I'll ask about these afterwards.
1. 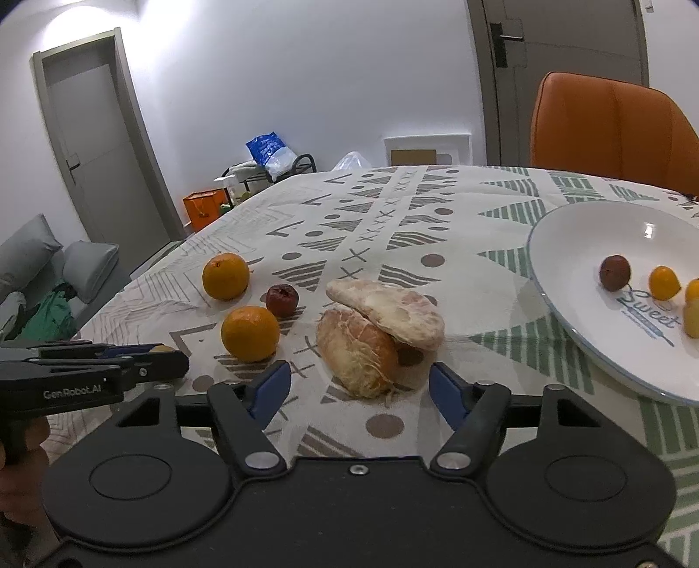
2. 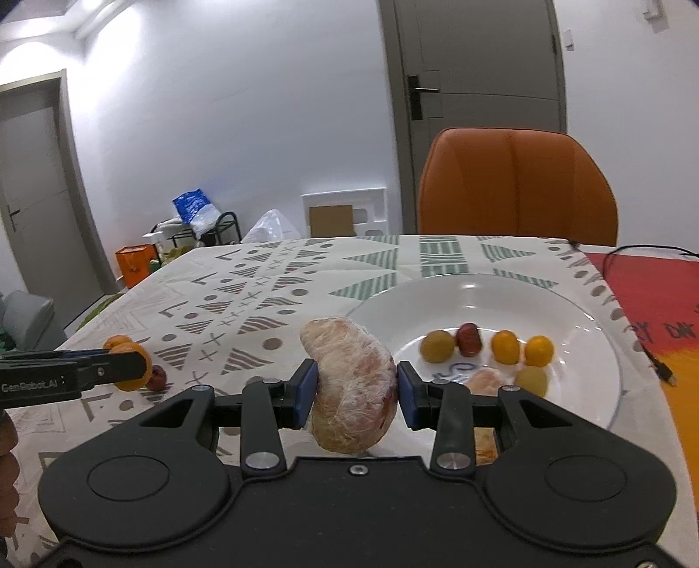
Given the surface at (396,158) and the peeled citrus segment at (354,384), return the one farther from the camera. the surface at (396,158)
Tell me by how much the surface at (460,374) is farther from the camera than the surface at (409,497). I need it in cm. approximately 18.2 cm
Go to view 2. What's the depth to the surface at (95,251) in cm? approximately 203.8 cm
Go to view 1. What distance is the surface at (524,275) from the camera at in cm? approximately 21.8 cm
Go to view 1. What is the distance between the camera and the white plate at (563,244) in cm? approximately 20.2 cm
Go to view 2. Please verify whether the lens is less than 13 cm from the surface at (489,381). no
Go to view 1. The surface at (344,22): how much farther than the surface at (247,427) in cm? approximately 119.9 cm
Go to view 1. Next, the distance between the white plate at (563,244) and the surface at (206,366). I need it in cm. approximately 27.1 cm
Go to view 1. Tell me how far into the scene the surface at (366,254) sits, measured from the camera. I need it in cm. approximately 26.8 cm
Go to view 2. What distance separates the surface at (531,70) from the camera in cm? approximately 115.4 cm
